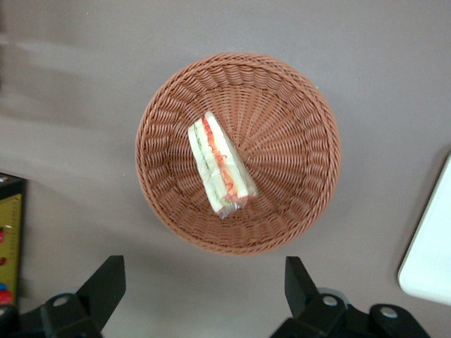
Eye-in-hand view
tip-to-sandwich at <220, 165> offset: 0.2in to the right; 1.2in up; 7.3in forward
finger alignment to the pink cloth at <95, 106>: not visible
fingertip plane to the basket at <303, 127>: 10.3in
